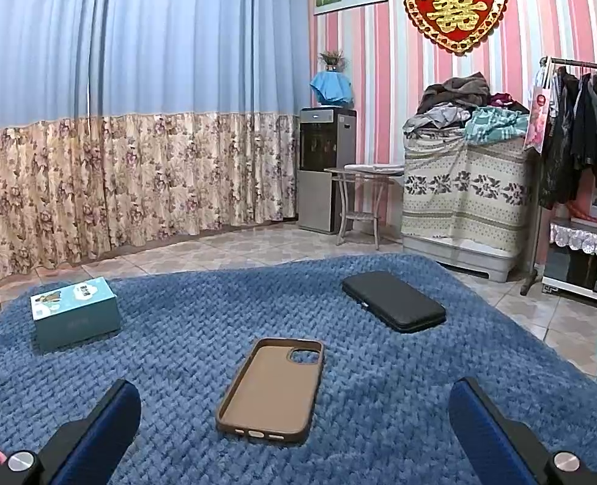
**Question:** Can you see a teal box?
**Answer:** yes

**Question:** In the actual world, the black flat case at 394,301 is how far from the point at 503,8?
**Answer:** about 8.6 feet

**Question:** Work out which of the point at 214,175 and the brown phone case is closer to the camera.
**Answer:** the brown phone case

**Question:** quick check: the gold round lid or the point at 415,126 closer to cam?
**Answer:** No gold round lid in view, so I can't say.

